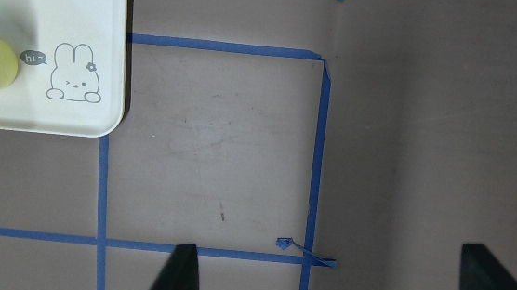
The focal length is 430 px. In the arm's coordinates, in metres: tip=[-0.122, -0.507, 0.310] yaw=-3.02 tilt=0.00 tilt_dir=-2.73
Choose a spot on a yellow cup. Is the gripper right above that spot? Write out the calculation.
Yellow cup: pixel (9, 62)
Going straight down, the gripper lands at: (313, 117)
Gap right in the image ≈ -0.317 m
Gap up in the image ≈ 0.068 m
Image right, in the arm's axes = (cos(yaw), sin(yaw)) = (cos(-3.02), sin(-3.02)) = (-0.993, -0.121)
Image up, in the arm's axes = (-sin(yaw), cos(yaw)) = (0.121, -0.993)
Move = gap right · image right + gap up · image up = -0.317 · (-0.993, -0.121) + 0.068 · (0.121, -0.993) = (0.323, -0.029) m
Target = tip + move = (-0.122, -0.507) + (0.323, -0.029) = (0.201, -0.536) m
Length of the move = √(0.323² + (-0.029)²) = 0.324 m
Lined up (within 0.02 m)? 0.324 ≥ 0.02, so no
